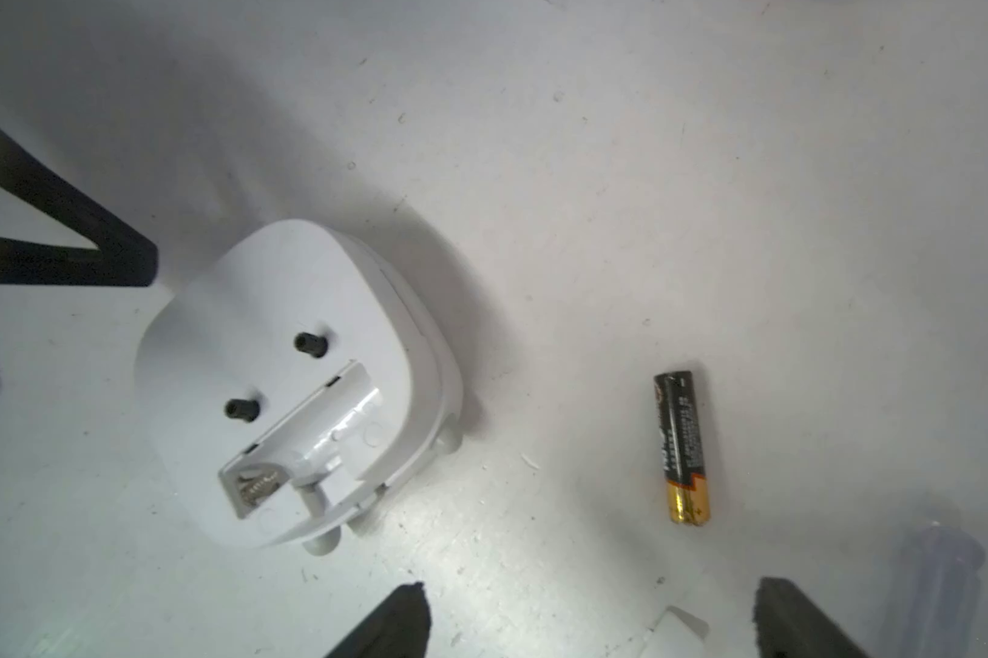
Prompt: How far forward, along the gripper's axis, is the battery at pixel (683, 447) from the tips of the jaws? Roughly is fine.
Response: 2 in.

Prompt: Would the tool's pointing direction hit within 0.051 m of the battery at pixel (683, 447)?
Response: Yes.

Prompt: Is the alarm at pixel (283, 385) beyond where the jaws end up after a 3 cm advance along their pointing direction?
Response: Yes.

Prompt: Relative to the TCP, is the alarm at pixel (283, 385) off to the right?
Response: No.

